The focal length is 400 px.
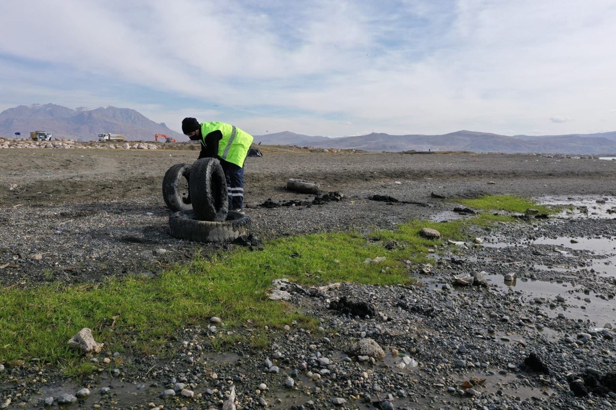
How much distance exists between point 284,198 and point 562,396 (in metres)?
11.1

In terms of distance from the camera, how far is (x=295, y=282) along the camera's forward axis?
6.20 meters

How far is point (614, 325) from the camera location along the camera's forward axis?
17.9 ft

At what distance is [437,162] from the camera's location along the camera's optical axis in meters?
34.0

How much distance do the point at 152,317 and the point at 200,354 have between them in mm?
931

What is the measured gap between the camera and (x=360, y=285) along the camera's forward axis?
6247mm

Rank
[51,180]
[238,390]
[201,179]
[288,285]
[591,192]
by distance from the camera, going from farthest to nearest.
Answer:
[591,192] → [51,180] → [201,179] → [288,285] → [238,390]

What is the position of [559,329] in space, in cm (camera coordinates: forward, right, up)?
(522, 327, -163)

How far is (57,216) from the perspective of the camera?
30.9ft

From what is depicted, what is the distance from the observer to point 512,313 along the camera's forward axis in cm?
567

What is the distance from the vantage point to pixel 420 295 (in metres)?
6.06

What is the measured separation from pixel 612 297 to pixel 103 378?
7309mm

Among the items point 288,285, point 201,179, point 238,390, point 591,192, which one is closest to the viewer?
point 238,390

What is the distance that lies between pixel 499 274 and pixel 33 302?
7291 millimetres

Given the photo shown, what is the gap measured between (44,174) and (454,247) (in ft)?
53.0

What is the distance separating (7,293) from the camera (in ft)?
16.4

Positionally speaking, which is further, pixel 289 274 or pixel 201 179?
pixel 201 179

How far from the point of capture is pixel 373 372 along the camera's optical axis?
4.05m

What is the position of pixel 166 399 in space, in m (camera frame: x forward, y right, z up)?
(3.49, -1.24, -1.70)

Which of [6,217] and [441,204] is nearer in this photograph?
[6,217]

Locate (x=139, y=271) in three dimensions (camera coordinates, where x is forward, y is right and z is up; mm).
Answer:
(6123, -2582, -1016)

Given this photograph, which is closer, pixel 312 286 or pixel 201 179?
pixel 312 286

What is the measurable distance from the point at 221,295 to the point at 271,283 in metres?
0.87
